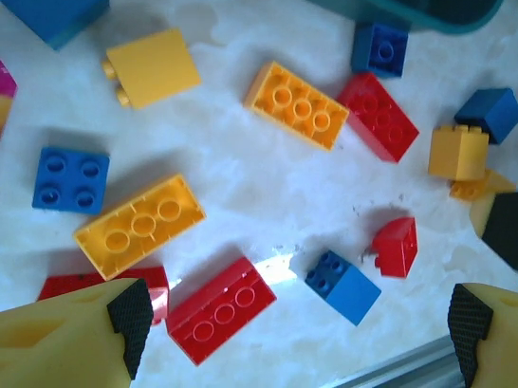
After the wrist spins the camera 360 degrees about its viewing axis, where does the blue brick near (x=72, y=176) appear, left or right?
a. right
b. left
b.
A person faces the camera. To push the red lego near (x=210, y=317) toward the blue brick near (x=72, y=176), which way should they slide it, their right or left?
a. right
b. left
a.
